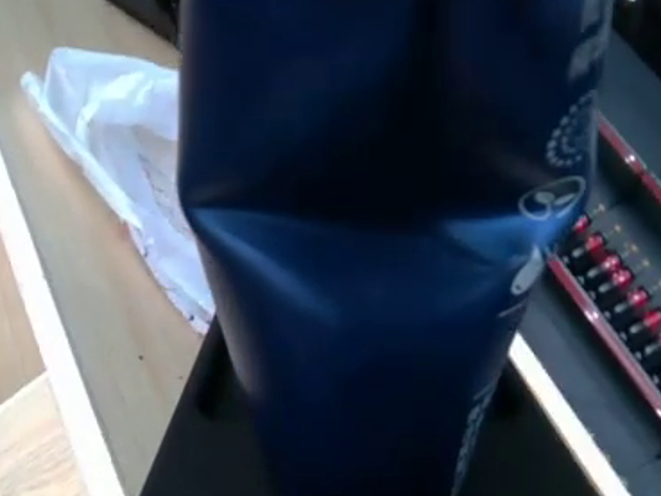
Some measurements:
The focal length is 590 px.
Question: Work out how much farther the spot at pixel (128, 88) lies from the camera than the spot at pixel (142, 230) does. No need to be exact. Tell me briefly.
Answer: The spot at pixel (128, 88) is 85 mm farther back.

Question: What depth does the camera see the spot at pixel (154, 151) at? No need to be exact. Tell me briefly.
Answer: Estimated at 539 mm.

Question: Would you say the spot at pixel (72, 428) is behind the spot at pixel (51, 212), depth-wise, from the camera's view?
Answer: nope

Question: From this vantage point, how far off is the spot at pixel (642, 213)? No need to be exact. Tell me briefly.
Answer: I'd estimate 2202 mm.

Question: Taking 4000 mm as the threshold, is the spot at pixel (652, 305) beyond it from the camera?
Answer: nope

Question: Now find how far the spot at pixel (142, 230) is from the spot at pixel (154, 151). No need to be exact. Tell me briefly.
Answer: Looks like 192 mm.

